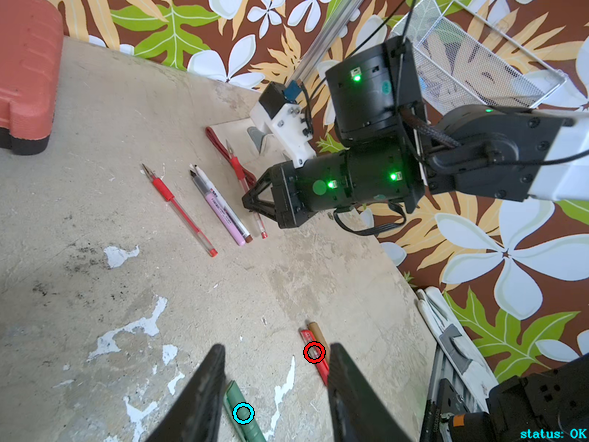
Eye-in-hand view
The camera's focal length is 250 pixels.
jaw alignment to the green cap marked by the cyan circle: left 3 cm, down 15 cm
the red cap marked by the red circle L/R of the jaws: right
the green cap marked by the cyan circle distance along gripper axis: 6 cm
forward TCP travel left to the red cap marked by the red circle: 14 cm
